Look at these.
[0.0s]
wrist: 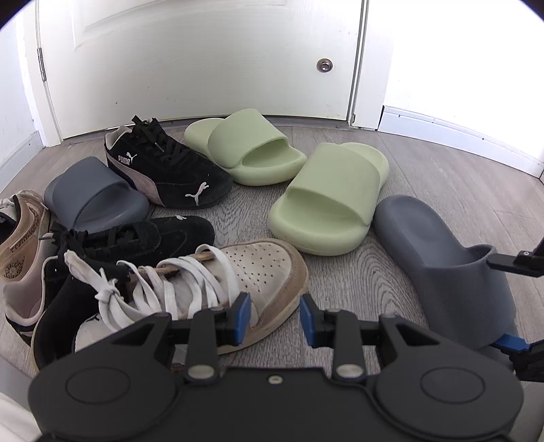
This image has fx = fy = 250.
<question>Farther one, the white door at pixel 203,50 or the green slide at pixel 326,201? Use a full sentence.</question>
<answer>Out of the white door at pixel 203,50 and the green slide at pixel 326,201, the one further from the camera is the white door.</answer>
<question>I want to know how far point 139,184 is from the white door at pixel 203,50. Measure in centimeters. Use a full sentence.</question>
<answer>In the real scene, point 139,184 and the white door at pixel 203,50 are separated by 31.3 centimetres, point to point.</answer>
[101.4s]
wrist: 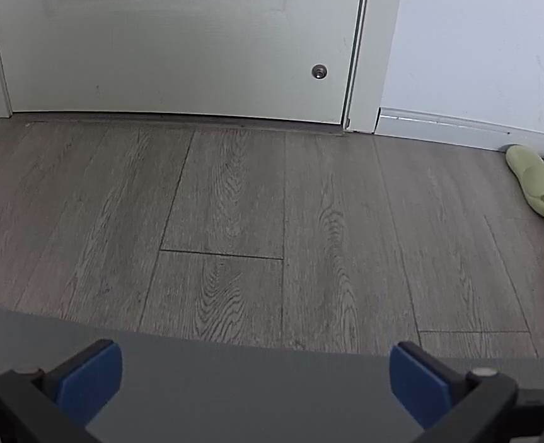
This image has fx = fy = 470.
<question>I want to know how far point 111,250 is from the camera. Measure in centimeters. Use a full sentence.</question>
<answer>In this image, the depth of point 111,250 is roughly 72.1 centimetres.</answer>
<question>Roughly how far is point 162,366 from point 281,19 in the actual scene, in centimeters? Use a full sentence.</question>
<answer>Taking depth into account, point 162,366 and point 281,19 are 67.1 centimetres apart.</answer>
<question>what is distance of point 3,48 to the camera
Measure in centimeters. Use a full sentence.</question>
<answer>Seen from the camera, point 3,48 lies at a depth of 89.0 centimetres.</answer>
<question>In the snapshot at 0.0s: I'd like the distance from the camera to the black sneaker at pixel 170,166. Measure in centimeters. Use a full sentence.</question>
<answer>The camera is separated from the black sneaker at pixel 170,166 by 29.8 centimetres.</answer>
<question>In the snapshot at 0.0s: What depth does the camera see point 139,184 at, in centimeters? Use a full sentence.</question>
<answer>Along the camera's viewing axis, point 139,184 is 30.3 centimetres out.</answer>
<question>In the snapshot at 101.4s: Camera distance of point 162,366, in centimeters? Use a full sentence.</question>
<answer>Seen from the camera, point 162,366 lies at a depth of 56.1 centimetres.</answer>
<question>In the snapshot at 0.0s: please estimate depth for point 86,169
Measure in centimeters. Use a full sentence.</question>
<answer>Point 86,169 has a depth from the camera of 26.2 centimetres.</answer>
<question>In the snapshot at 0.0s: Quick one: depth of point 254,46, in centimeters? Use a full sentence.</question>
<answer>Point 254,46 has a depth from the camera of 38.8 centimetres.</answer>
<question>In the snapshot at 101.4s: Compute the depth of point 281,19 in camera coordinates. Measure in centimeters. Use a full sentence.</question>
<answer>Point 281,19 has a depth from the camera of 86.1 centimetres.</answer>
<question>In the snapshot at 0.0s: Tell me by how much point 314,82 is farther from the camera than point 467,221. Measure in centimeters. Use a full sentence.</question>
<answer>Taking point 467,221 as the reference, point 314,82 is farther away by 12.6 centimetres.</answer>
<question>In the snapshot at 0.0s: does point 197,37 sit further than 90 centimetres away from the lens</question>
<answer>No.</answer>
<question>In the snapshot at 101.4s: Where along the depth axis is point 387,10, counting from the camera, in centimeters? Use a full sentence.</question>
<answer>From where the picture was taken, point 387,10 is about 83.5 centimetres away.</answer>
